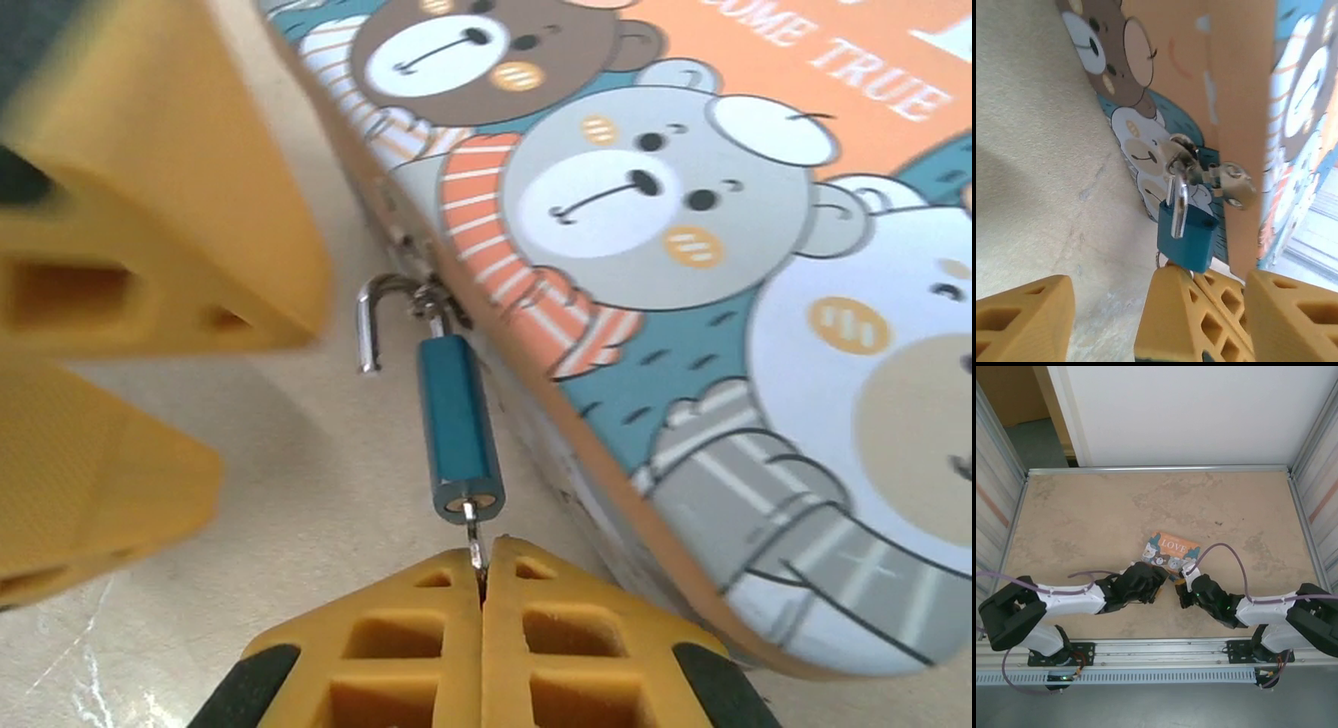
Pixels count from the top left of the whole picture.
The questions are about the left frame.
depth from camera for the padlock near (455, 427)
(a) 4.5 cm
(b) 9.4 cm
(c) 6.5 cm
(b) 9.4 cm
What's the straight distance from the padlock near (455, 427) over to the spot at pixel (508, 140)?
(a) 1.8 cm
(b) 2.9 cm
(c) 7.4 cm
(d) 4.6 cm
(d) 4.6 cm
Is the spot at pixel (167, 108) more in the foreground than the spot at pixel (508, 140)?
(a) No
(b) Yes
(b) Yes
Please report the distance between the lens and the spot at pixel (774, 419).
(a) 11.7 cm
(b) 3.9 cm
(c) 6.8 cm
(d) 2.3 cm
(c) 6.8 cm
Depth estimate for the spot at pixel (934, 519), please.
(a) 8.9 cm
(b) 13.1 cm
(c) 4.1 cm
(d) 6.1 cm
(d) 6.1 cm
Tell me how far into the scene the spot at pixel (863, 473) sits, measured from the camera.
(a) 4.4 cm
(b) 6.4 cm
(b) 6.4 cm
